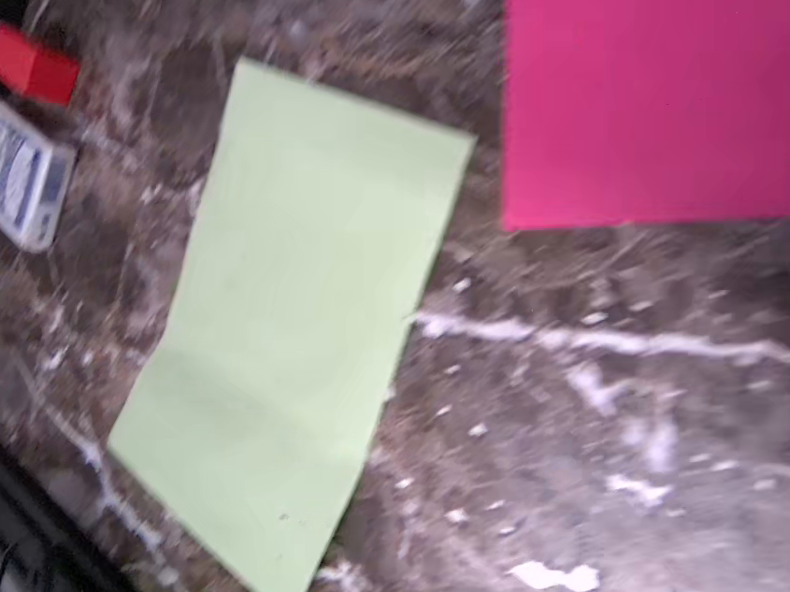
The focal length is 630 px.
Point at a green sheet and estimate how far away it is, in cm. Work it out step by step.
Pixel: (252, 410)
Endpoints: (204, 544), (358, 98)
Size in pixels = √((358 - 204)² + (544 - 98)²) = 472 px
Real size ≈ 22.0 cm
Depth = focal length × real size / size in pixels = 630 × 22.0 / 472 = 29.4 cm
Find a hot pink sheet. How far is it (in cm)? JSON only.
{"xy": [745, 67], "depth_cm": 20.3}
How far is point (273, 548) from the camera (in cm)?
29.4
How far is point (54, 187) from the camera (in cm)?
40.2
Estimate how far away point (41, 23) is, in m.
0.440
